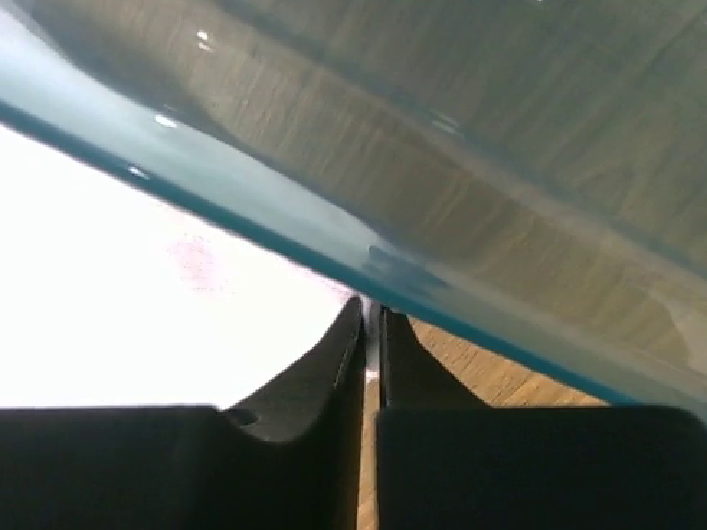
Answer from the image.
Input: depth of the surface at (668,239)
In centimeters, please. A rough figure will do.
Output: Roughly 13 centimeters.
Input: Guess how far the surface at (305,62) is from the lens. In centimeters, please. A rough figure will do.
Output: Around 11 centimeters.
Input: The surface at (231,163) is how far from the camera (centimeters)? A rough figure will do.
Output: 13 centimeters, roughly.
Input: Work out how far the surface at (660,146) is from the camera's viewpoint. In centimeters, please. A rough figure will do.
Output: Somewhere near 12 centimeters.
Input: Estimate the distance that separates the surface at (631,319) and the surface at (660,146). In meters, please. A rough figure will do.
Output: Roughly 0.05 meters.
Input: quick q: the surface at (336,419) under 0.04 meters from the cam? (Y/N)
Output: N.
